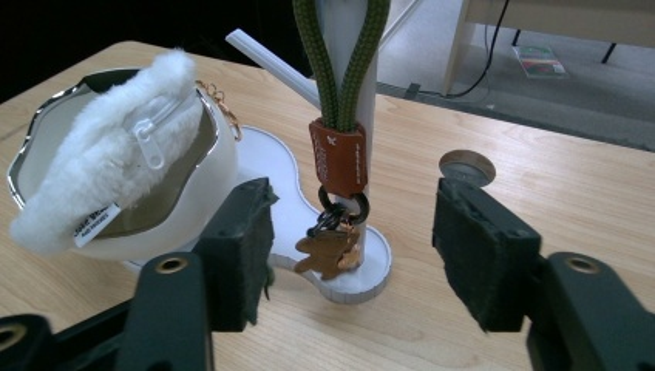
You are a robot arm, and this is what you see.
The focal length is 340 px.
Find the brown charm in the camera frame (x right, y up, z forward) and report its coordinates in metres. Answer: 0.001, -0.038, 0.192
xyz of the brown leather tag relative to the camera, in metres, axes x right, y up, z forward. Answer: 0.004, 0.011, 0.139
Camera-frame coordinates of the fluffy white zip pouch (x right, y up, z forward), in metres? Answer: -0.102, 0.009, 0.150
